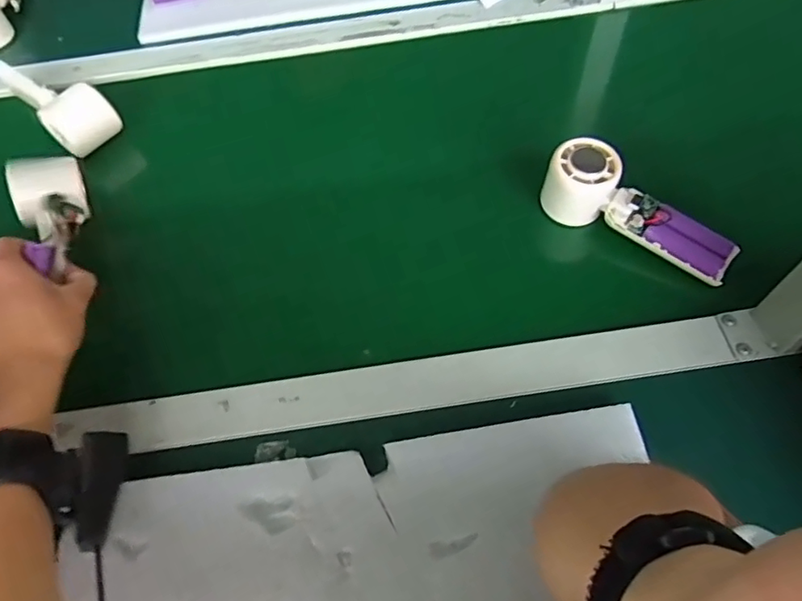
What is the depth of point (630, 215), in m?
0.43
